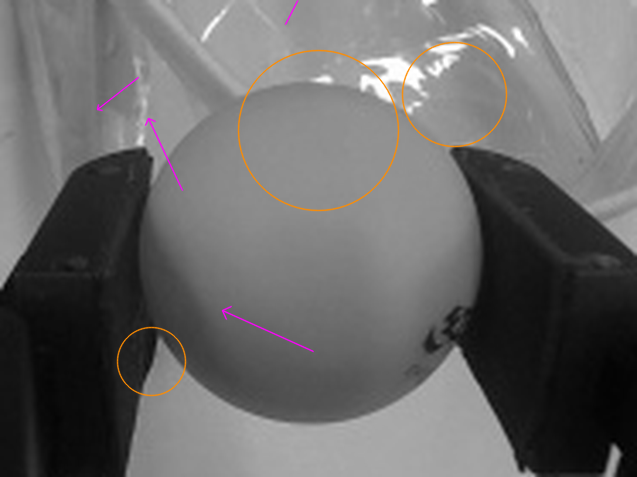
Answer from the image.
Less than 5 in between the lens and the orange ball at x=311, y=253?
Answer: Yes
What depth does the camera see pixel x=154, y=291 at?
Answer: About 3.6 in.
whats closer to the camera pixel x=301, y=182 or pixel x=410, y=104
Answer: Pixel x=301, y=182, I think.
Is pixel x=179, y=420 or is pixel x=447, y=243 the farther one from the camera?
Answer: The farther one is pixel x=179, y=420.
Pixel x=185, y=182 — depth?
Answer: Close to 3.5 in.
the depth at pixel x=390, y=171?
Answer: 3.5 in or so.
